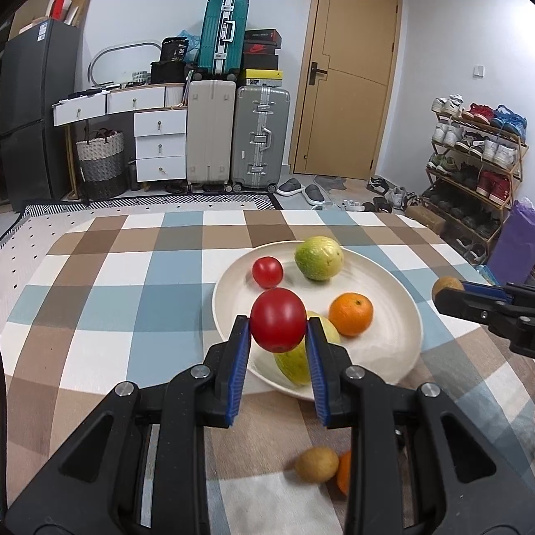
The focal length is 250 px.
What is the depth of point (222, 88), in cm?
140.1
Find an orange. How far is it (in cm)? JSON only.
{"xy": [352, 311], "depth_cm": 23.6}
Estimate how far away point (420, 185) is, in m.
2.03
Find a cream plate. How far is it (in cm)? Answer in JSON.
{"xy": [388, 348], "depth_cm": 23.5}
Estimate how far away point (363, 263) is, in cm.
33.1
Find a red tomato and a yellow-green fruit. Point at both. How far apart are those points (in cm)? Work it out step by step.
Red tomato: at (279, 320), depth: about 11.6 cm
Yellow-green fruit: at (292, 363), depth: about 18.0 cm
Difference in the image plane: about 5.1 cm
Depth difference = 18.0 - 11.6 = 6.4 cm
Straight-line distance = sqrt(difference in the image plane^2 + depth difference^2) = sqrt(5.1^2 + 6.4^2) = 8.2 cm
